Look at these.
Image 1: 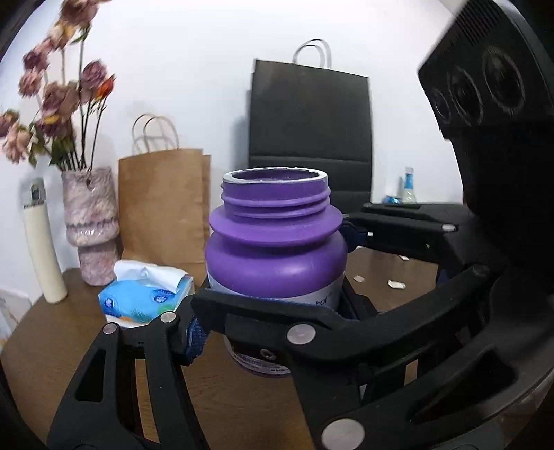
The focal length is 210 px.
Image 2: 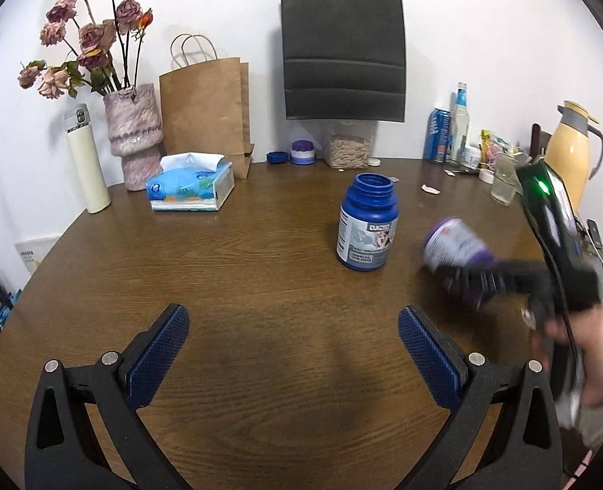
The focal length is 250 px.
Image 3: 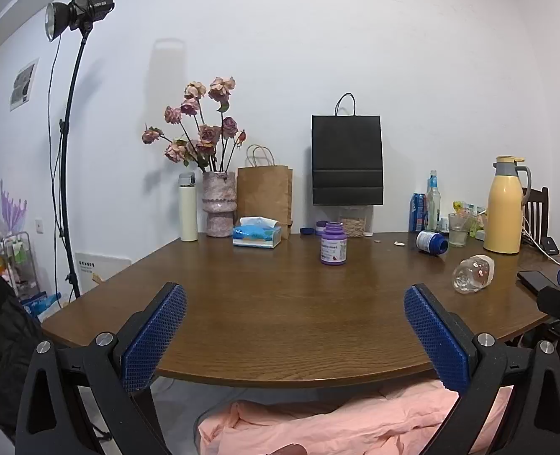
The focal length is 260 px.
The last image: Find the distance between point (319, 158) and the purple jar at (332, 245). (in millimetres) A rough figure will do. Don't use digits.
three hundred eighty-two millimetres
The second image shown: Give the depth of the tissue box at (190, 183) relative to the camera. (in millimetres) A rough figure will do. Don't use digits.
three hundred fifty-eight millimetres
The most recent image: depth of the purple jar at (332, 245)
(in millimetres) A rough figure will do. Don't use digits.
six hundred thirteen millimetres
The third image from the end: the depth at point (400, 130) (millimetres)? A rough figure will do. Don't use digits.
five hundred eighty-two millimetres
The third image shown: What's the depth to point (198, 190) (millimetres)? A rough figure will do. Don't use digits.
nine hundred ninety millimetres
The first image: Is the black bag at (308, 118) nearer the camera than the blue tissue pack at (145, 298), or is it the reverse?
the blue tissue pack
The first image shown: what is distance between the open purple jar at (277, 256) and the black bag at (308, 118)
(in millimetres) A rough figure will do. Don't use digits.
three hundred fifty-nine millimetres
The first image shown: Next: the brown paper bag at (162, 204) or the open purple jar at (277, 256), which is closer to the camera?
the open purple jar
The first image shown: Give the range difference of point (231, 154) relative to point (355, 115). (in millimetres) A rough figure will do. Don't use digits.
seventy-seven millimetres
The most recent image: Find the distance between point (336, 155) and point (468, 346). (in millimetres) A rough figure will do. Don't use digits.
eight hundred sixty-one millimetres
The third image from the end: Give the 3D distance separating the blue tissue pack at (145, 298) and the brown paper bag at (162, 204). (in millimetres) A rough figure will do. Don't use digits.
one hundred eighty-nine millimetres
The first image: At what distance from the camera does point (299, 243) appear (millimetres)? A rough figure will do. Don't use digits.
sixty-eight millimetres
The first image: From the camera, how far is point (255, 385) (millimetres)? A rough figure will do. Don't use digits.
one hundred eighty-five millimetres
